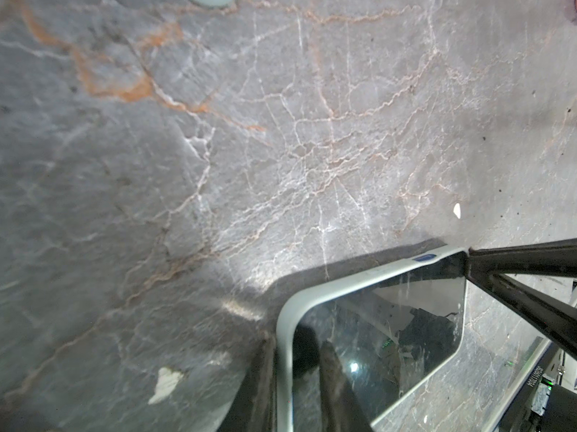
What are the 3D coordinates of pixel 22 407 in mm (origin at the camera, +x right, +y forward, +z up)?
(-67, 65, -45)

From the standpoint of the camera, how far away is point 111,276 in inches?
2.79

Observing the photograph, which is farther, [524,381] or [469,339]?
[524,381]

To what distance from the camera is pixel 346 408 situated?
6.2 centimetres

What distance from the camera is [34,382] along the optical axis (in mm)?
65

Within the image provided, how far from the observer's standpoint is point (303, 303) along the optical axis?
3.74 inches

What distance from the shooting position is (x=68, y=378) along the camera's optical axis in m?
0.069

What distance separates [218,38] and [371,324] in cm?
12.4

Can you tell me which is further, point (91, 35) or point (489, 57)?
point (489, 57)

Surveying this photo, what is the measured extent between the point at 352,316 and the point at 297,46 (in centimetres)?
10.6

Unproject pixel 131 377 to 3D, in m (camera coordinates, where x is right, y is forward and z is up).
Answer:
(-0.047, 0.076, -0.046)

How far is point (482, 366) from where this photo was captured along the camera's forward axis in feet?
0.742

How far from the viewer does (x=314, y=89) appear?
0.098 metres

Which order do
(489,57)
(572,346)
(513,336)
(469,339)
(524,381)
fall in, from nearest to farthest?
1. (572,346)
2. (489,57)
3. (469,339)
4. (513,336)
5. (524,381)

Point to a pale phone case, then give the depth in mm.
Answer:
[284,338], 92 mm

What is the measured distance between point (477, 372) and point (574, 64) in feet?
1.171

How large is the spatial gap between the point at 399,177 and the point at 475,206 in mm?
98

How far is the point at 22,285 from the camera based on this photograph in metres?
0.062
